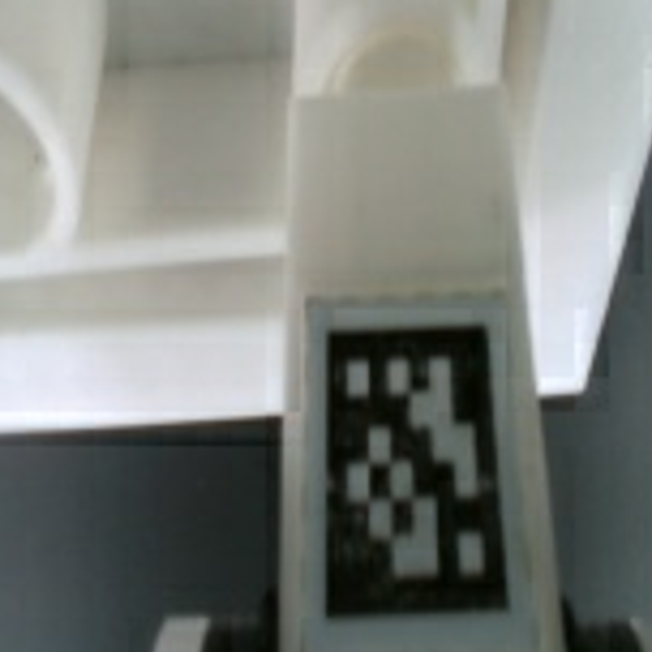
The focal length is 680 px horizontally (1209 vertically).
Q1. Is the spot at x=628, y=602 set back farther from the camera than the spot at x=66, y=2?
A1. Yes

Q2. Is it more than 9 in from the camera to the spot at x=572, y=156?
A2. No

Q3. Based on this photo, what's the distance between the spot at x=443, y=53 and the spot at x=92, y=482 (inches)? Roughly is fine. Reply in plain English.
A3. Straight-line distance, the spot at x=443, y=53 to the spot at x=92, y=482: 6 in.

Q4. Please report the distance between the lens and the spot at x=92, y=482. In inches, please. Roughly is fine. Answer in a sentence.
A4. The distance between the lens and the spot at x=92, y=482 is 9 in.

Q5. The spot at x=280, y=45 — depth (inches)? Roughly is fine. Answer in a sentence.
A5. By my estimate, the spot at x=280, y=45 is 5 in from the camera.

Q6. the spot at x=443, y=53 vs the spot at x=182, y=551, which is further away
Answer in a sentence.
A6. Of the spot at x=443, y=53 and the spot at x=182, y=551, the more distant from the viewpoint is the spot at x=182, y=551.

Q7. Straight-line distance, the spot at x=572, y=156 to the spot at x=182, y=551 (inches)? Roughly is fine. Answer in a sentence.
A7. Measured in 3D, the distance from the spot at x=572, y=156 to the spot at x=182, y=551 is 7 in.

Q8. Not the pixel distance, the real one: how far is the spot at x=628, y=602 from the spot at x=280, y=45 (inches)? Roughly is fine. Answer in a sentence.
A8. From the spot at x=628, y=602 to the spot at x=280, y=45 it is 8 in.

